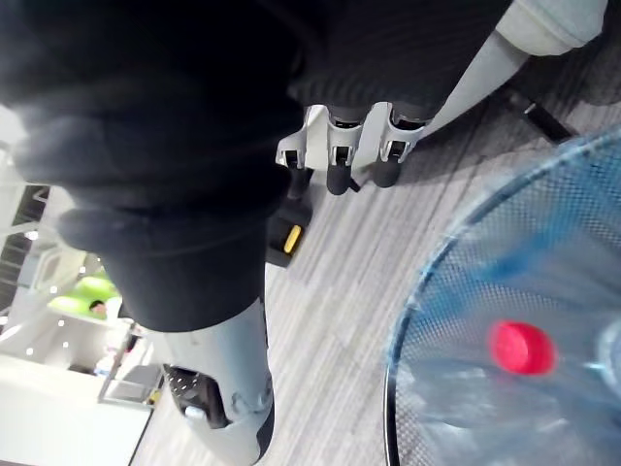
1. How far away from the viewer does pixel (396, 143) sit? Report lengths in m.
0.163 m
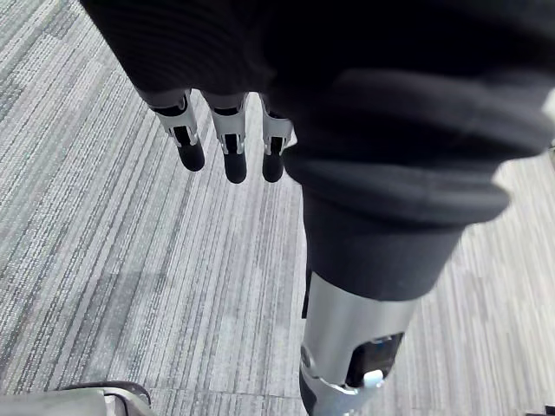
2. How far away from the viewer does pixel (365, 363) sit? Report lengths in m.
0.082 m
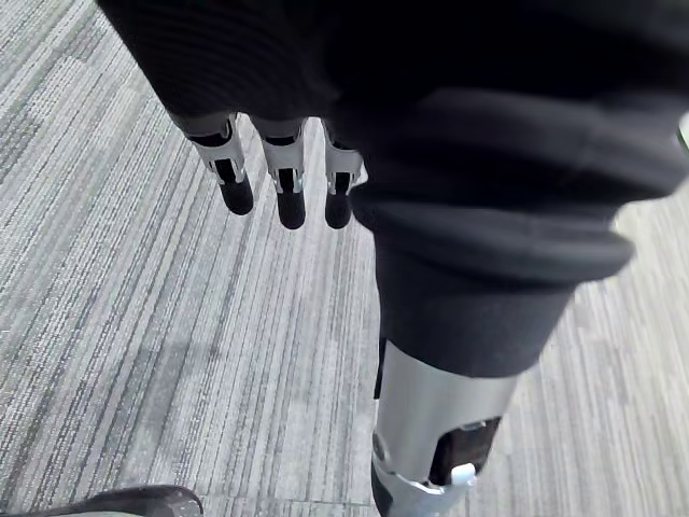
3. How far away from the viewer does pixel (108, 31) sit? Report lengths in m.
0.406 m
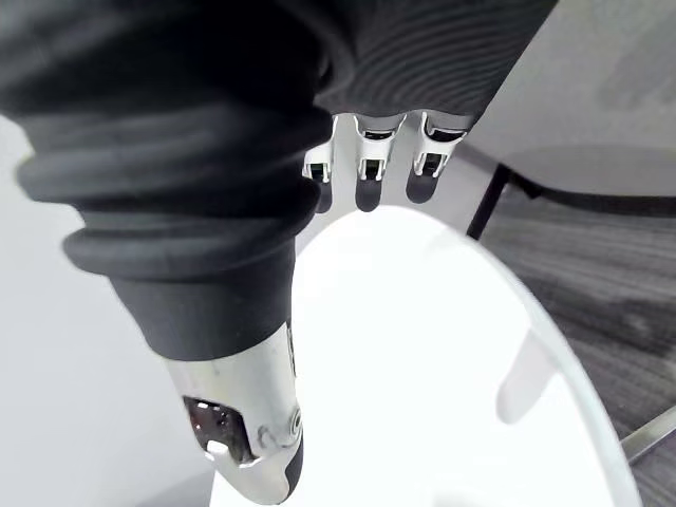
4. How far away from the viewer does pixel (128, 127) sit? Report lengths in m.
0.043 m
